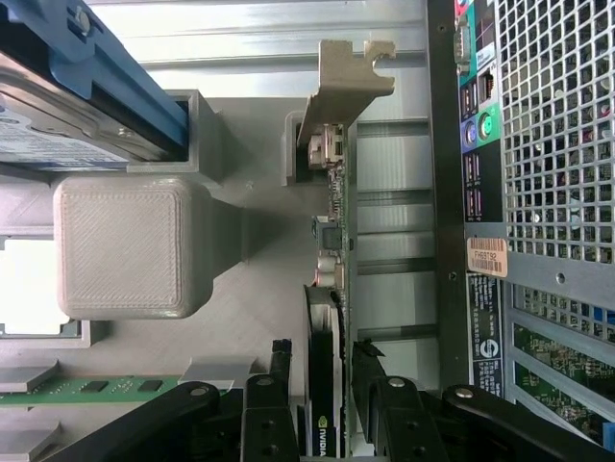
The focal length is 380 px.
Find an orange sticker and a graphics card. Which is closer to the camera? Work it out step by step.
Orange sticker: pixel (487, 256), depth ≈ 18.1 cm
Graphics card: pixel (337, 240), depth ≈ 14.5 cm
Depths: 14.5 < 18.1
Answer: graphics card
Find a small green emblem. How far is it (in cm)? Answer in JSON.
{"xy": [323, 422], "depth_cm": 13.9}
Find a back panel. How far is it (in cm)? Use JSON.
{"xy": [538, 143], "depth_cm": 14.1}
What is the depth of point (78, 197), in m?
0.072
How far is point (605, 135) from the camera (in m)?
0.110
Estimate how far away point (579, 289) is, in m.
0.123
